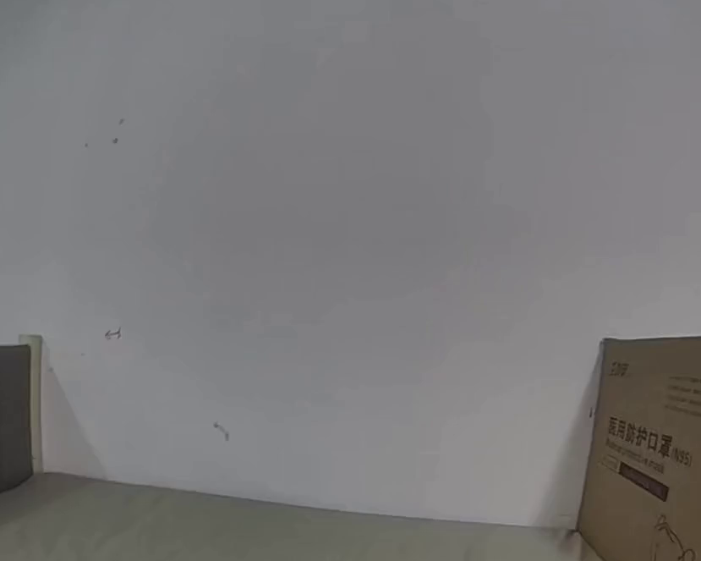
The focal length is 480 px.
Question: How much farther off is pixel (122, 63) than pixel (590, 475) in cm?
Answer: roughly 33.9 cm

Question: What's the range from the camera to pixel (391, 300) in cm?
Answer: roughly 114.8 cm

Question: What's the z-distance of pixel (599, 189) from the camera in cm?
Answer: roughly 113.1 cm

Question: What distance is there between pixel (122, 63) and pixel (633, 127) in cm?
Answer: roughly 146.1 cm

Question: Along the viewing direction, how far away is pixel (572, 483) in cm?
Answer: roughly 102.4 cm

